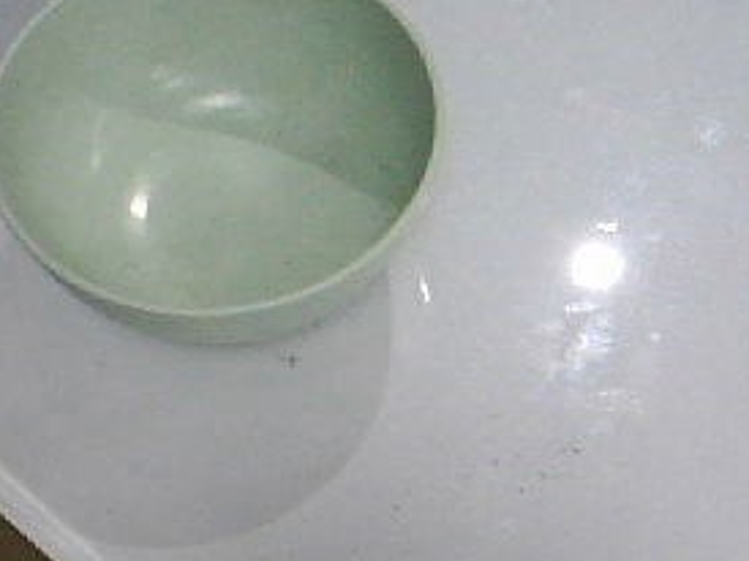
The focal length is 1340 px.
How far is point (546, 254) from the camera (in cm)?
43.6
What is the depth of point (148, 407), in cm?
41.2
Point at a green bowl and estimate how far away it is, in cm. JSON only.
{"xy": [211, 121], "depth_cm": 45.7}
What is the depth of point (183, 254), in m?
0.432
